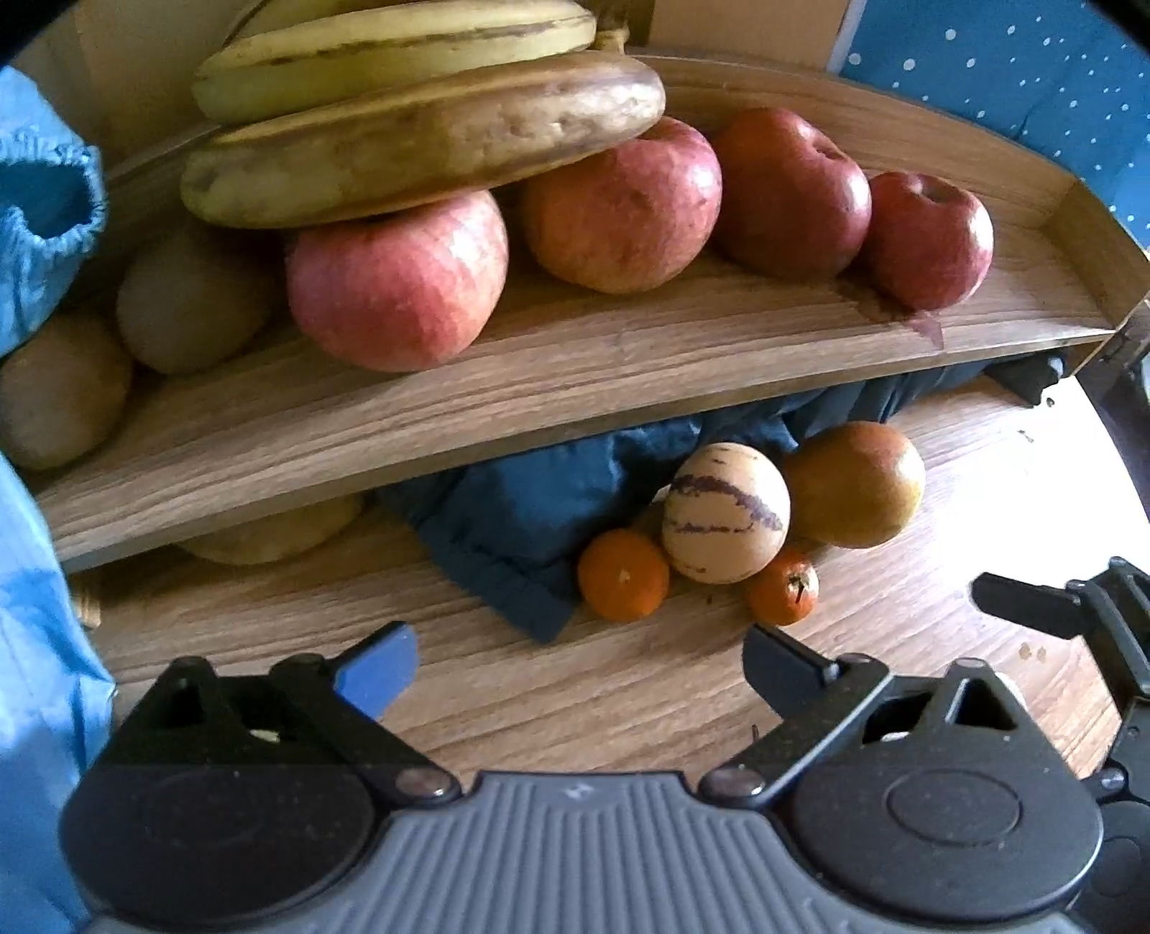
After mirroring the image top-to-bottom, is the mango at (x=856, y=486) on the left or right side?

right

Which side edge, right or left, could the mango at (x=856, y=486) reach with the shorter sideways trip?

right

